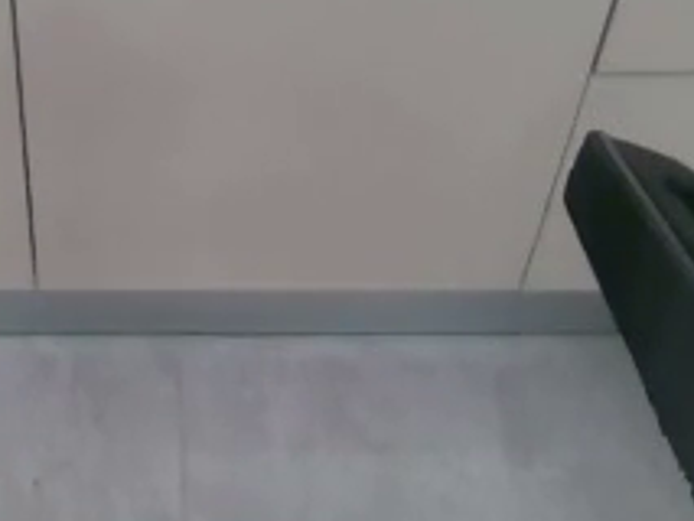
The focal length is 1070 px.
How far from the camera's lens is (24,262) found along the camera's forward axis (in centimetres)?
85.4

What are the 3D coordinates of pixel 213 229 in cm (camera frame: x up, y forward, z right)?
(2.5, 86.5, -11.0)

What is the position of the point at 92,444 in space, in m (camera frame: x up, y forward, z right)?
(-0.161, 0.905, -0.220)

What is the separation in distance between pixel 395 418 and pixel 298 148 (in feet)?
0.949

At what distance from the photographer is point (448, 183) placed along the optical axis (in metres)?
0.870

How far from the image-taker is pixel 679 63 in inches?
32.58

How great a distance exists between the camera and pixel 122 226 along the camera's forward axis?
2.786 ft

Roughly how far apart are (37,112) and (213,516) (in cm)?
36.2

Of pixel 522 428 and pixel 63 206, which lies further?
pixel 522 428

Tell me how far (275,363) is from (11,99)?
38.3cm

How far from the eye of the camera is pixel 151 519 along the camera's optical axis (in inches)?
33.99

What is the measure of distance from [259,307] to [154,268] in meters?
0.145

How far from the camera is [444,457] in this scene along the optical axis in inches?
37.88

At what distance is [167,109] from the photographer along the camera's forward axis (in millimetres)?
774

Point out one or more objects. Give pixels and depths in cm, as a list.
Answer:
- grey floor [138,506]: 87.1 cm

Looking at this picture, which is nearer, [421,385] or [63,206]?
[63,206]

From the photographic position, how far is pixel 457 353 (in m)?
1.048
